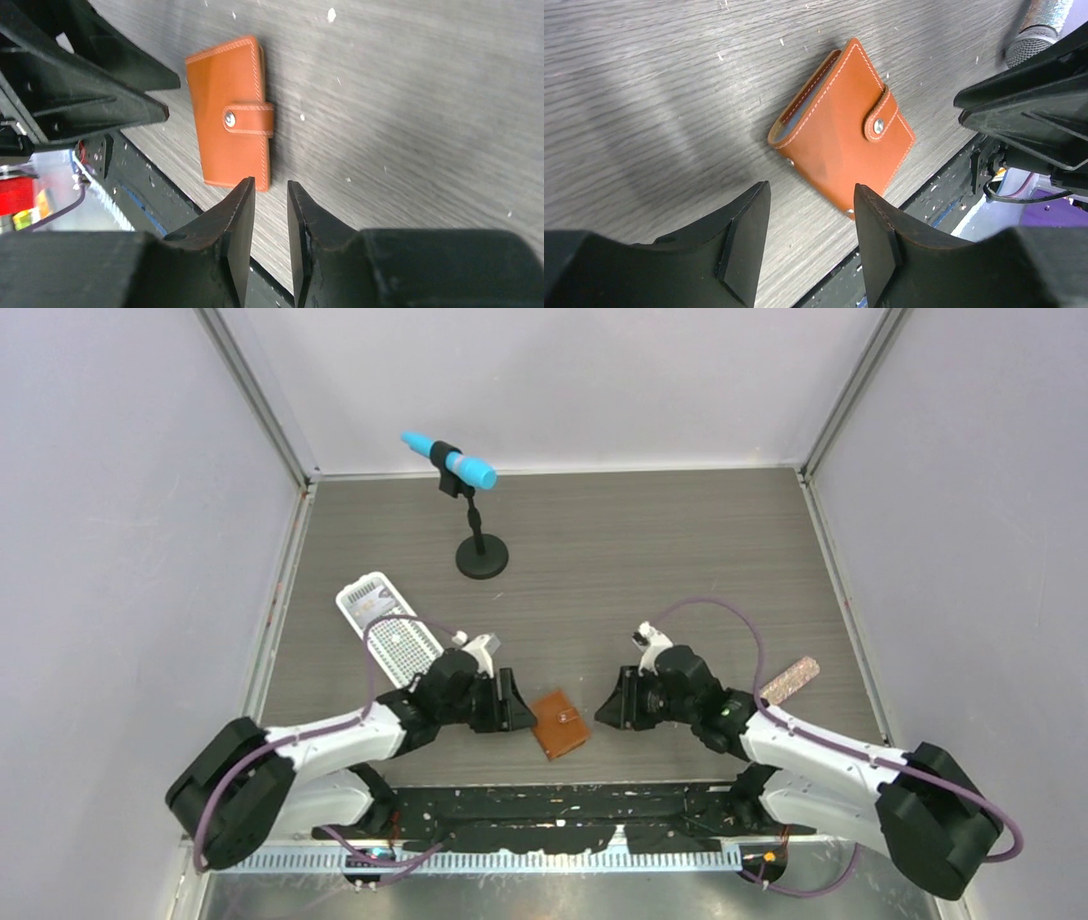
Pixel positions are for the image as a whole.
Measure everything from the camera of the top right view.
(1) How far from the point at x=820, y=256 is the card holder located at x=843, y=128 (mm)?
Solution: Approx. 103 mm
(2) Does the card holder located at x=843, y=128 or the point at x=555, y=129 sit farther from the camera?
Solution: The card holder located at x=843, y=128
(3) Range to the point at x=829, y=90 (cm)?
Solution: Approx. 15.1 cm
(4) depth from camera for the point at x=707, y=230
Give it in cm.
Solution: Approx. 8.2 cm
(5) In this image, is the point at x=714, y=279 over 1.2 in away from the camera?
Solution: Yes
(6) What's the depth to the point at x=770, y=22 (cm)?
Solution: Approx. 13.7 cm
